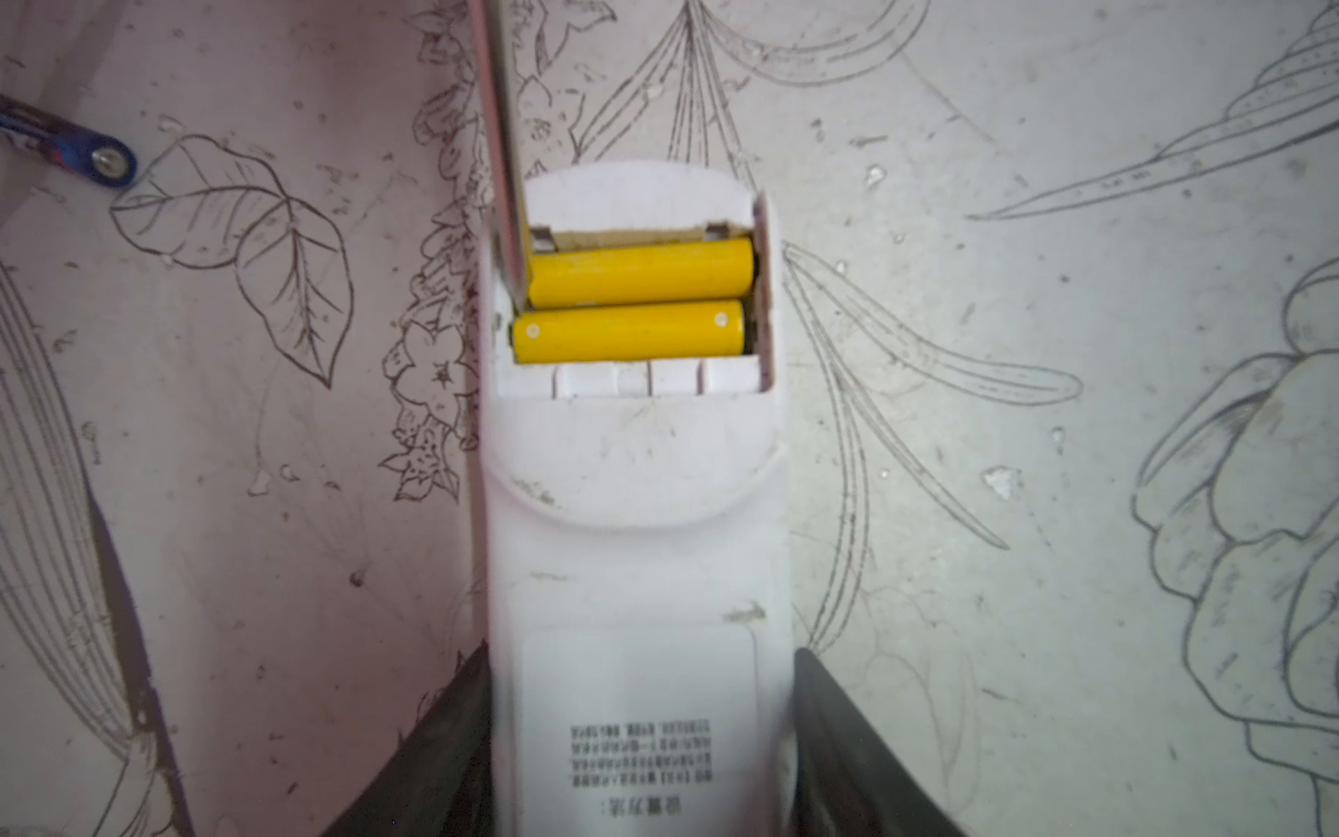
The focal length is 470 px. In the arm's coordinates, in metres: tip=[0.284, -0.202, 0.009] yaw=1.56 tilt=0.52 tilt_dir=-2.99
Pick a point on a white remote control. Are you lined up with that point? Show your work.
White remote control: at (637, 552)
Where the gripper would land: (638, 680)
Offset right in the image: about 0.002 m
Offset up in the image: about 0.027 m
Image right, in the arm's axes = (cos(yaw), sin(yaw)) = (cos(1.56), sin(1.56)) = (0.011, 1.000)
Image up, in the arm's axes = (-sin(yaw), cos(yaw)) = (-1.000, 0.011)
Move = offset right * image right + offset up * image up = 0.002 * (0.011, 1.000) + 0.027 * (-1.000, 0.011) = (-0.027, 0.002) m
Target = tip + move = (0.284, -0.202) + (-0.027, 0.002) = (0.257, -0.200) m
Distance to move = sqrt((-0.027)^2 + 0.002^2) = 0.027 m
Lined up (within 0.02 m)? 0.027 >= 0.02, so no
